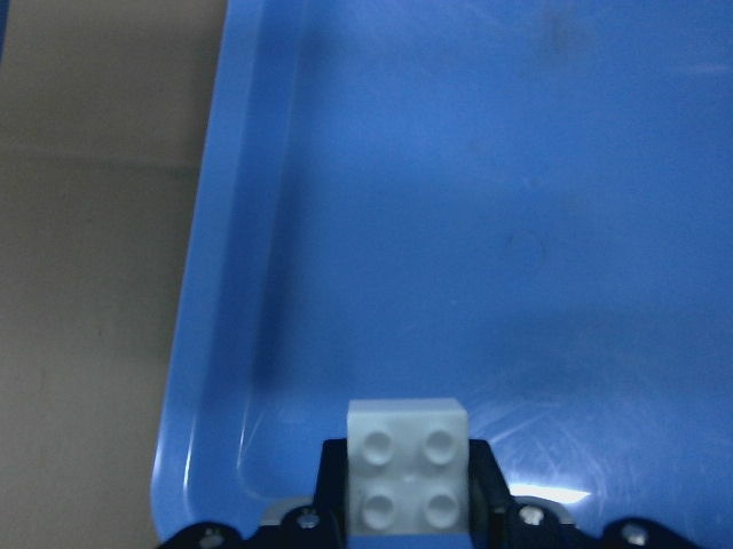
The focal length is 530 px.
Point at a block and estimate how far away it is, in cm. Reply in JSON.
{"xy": [408, 445], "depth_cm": 13.9}
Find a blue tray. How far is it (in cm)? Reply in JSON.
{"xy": [466, 200], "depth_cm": 22.3}
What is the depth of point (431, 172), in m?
0.224
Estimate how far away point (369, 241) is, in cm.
22.1
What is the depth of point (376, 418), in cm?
13.9
